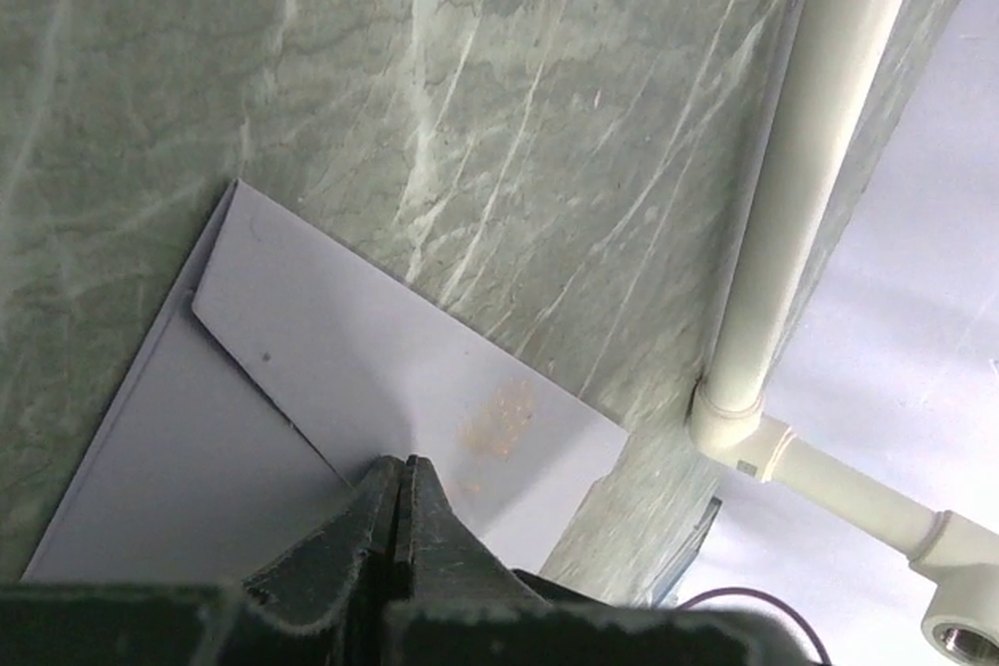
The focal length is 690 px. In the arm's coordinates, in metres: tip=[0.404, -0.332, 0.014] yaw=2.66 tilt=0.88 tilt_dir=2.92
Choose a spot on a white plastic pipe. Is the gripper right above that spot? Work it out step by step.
White plastic pipe: at (842, 35)
Spot straight below the gripper: (388, 458)
Gap right in the picture ≈ 0.177 m
Gap up in the picture ≈ 0.060 m
Picture right, in the arm's axes = (cos(yaw), sin(yaw)) = (cos(2.66), sin(2.66)) = (-0.886, 0.463)
Picture up, in the arm's axes = (-sin(yaw), cos(yaw)) = (-0.463, -0.886)
Move = gap right × picture right + gap up × picture up = 0.177 × (-0.886, 0.463) + 0.060 × (-0.463, -0.886) = (-0.185, 0.029) m
New position = tip + move = (0.404, -0.332) + (-0.185, 0.029) = (0.219, -0.303) m
Length of the move = √((-0.185)² + 0.029²) = 0.187 m
Lined up (within 0.02 m)? 0.187 ≥ 0.02, so no
